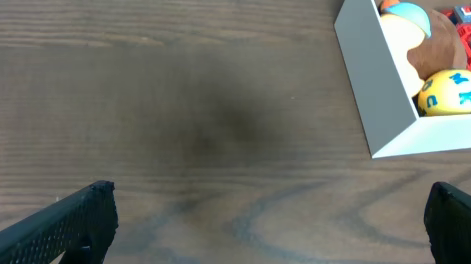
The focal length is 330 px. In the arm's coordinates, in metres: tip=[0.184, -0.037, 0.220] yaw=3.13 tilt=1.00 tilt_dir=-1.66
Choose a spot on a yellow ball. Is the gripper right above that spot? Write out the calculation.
Yellow ball: at (456, 93)
Where the gripper would land: (233, 253)
Error right in the image ≈ 0.203 m
Error up in the image ≈ 0.135 m
Image right, in the arm's axes = (cos(yaw), sin(yaw)) = (cos(3.13), sin(3.13)) = (-1.000, 0.012)
Image up, in the arm's axes = (-sin(yaw), cos(yaw)) = (-0.012, -1.000)
Move = error right × image right + error up × image up = 0.203 × (-1.000, 0.012) + 0.135 × (-0.012, -1.000) = (-0.205, -0.133) m
Goal = tip + move = (0.184, -0.037) + (-0.205, -0.133) = (-0.021, -0.170) m
Length of the move = √((-0.205)² + (-0.133)²) = 0.244 m
Lined up (within 0.02 m)? 0.244 ≥ 0.02, so no
